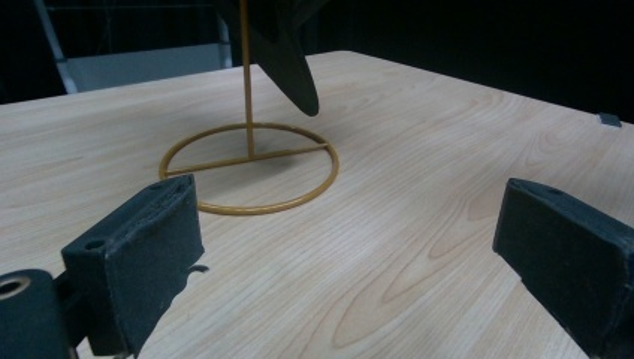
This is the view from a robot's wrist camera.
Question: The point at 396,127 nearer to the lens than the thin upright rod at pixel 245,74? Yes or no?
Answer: No

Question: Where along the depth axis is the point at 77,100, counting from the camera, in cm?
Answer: 41.9 centimetres from the camera.

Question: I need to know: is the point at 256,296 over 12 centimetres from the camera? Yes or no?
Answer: Yes

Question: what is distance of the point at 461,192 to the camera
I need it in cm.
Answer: 27.6 centimetres.

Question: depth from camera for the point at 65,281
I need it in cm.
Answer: Roughly 6.1 centimetres.

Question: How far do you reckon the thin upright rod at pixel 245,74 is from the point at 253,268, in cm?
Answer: About 14.7 centimetres apart.

